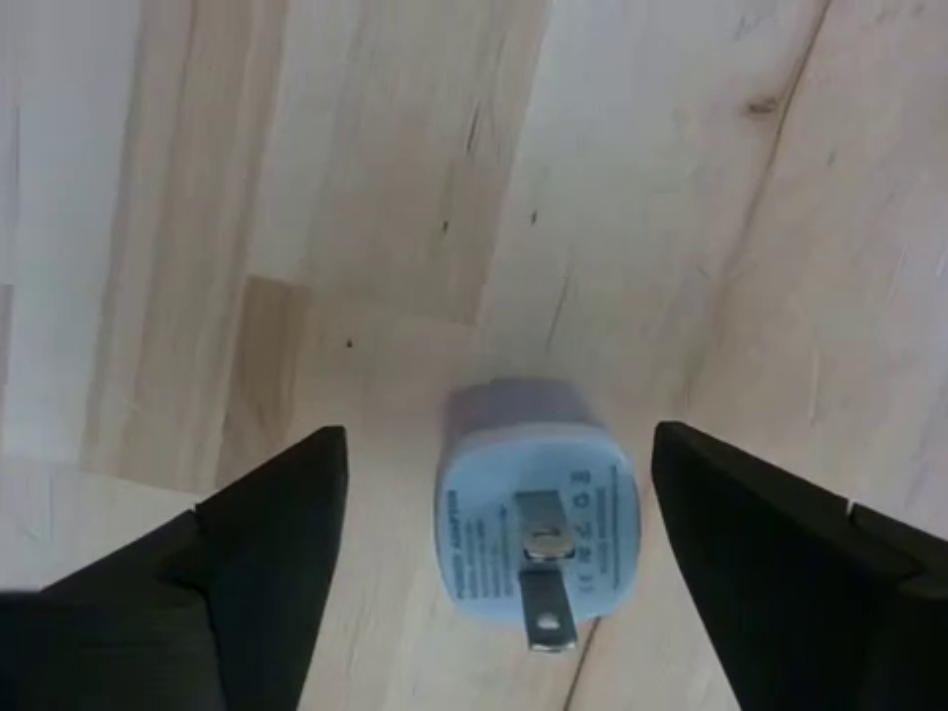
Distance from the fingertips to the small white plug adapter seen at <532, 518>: 15 mm.
